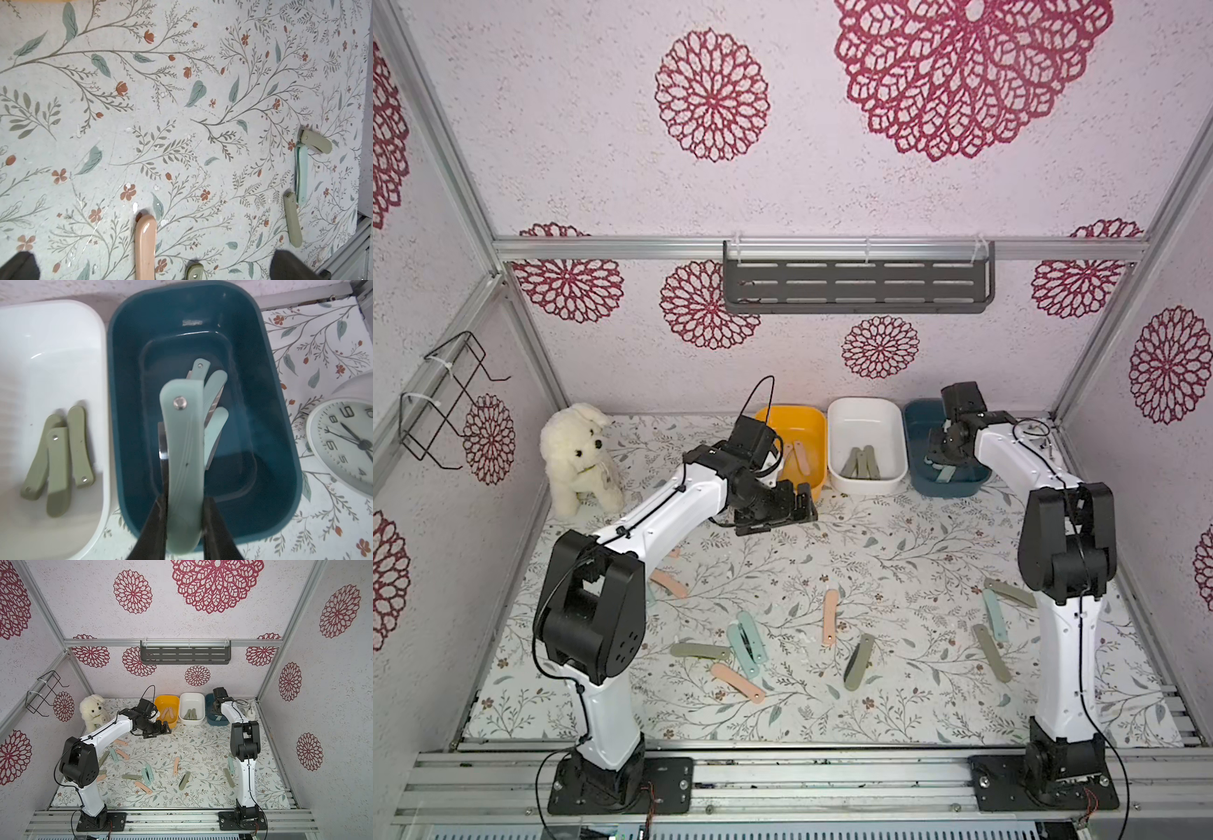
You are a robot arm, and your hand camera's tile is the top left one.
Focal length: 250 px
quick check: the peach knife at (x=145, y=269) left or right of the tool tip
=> Left
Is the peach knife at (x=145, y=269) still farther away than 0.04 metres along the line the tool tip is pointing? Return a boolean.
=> True
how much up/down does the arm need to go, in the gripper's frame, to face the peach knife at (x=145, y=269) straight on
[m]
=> 0.157 metres down
